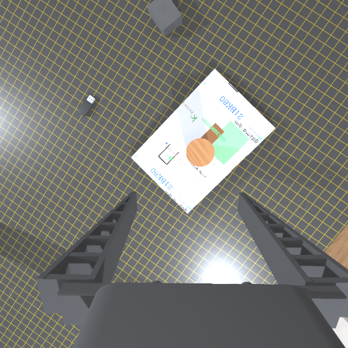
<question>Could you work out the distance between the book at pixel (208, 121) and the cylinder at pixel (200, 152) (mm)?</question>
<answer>Straight line: 99 mm.</answer>
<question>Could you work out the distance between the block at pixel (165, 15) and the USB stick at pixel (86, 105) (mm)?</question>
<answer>Straight line: 216 mm.</answer>
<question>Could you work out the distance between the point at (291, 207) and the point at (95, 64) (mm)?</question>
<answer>Straight line: 468 mm.</answer>
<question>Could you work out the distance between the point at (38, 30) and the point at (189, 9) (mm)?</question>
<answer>Straight line: 297 mm.</answer>
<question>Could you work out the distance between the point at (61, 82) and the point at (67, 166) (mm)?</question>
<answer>Straight line: 169 mm.</answer>
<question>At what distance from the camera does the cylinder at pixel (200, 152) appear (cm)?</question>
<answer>Around 30.5 cm.</answer>
